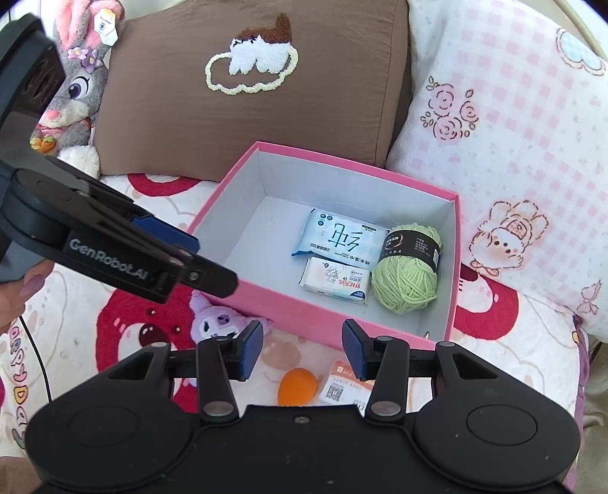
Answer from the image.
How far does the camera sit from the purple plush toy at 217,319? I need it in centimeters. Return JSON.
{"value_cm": 31.4}
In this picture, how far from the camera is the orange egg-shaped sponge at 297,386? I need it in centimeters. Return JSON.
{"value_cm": 28.1}
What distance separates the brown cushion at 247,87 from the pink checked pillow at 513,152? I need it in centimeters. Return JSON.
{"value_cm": 34.9}
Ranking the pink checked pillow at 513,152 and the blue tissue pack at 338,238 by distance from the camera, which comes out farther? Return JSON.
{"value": "blue tissue pack"}
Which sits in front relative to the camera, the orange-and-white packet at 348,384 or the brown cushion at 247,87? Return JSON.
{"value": "orange-and-white packet"}
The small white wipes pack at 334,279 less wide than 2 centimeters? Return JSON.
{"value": false}
